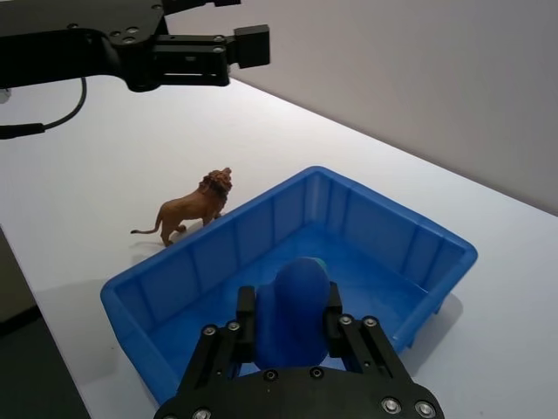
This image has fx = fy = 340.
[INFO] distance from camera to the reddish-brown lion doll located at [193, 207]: 0.36 metres
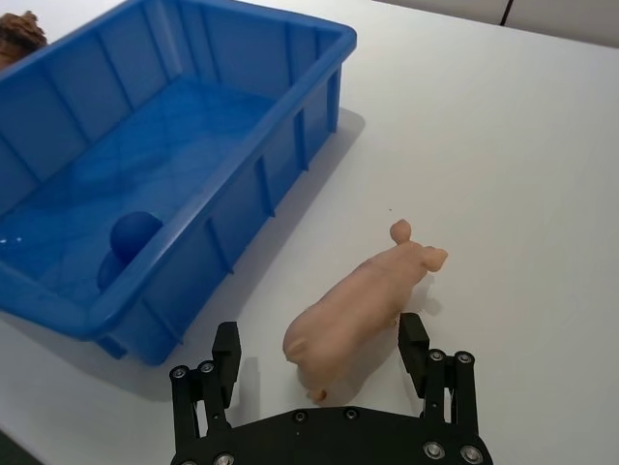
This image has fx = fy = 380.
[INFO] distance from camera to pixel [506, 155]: 0.28 metres
